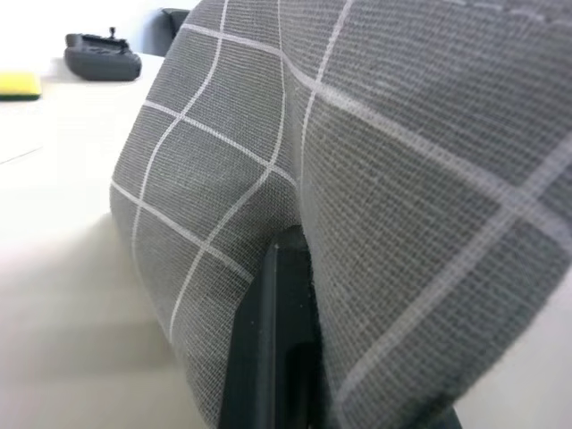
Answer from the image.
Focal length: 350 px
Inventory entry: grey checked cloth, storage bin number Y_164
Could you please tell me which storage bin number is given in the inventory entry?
The storage bin number given is Y_164.
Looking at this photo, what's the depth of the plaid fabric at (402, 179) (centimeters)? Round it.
5
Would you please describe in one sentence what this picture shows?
A close-up of a folded grey cloth with a white grid pattern around a dark object, above a pale surface with a yellow item and a black device in the background.
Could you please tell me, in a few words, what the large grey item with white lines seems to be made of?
Woven fabric
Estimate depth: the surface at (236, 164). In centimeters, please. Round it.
10
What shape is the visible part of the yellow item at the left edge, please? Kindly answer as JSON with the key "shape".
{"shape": "rectangular"}
